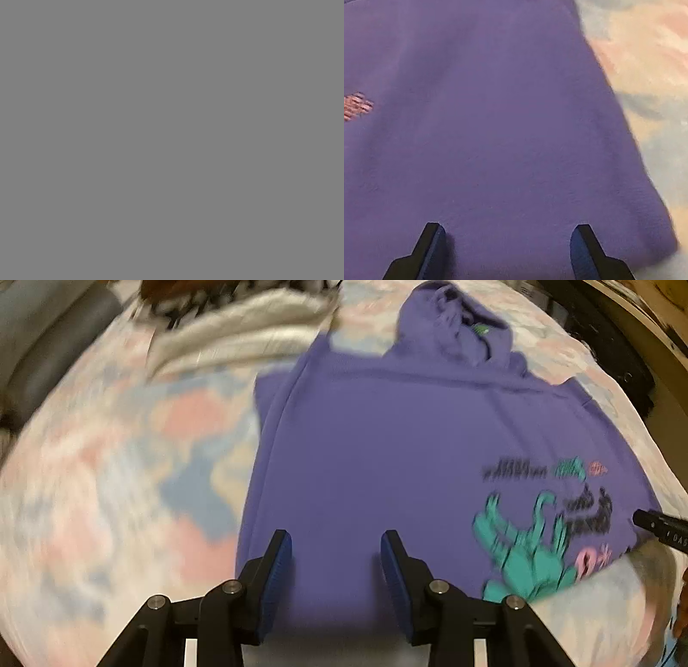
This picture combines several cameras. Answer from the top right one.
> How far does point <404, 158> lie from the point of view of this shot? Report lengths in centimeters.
It's about 14.7 cm away.
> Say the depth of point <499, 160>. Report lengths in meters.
Close to 0.145 m.
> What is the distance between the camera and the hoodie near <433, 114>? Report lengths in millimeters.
Roughly 159 mm from the viewpoint.
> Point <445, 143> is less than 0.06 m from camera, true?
no
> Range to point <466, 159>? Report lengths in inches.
Somewhere near 5.7 in.
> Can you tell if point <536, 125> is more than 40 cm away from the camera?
no
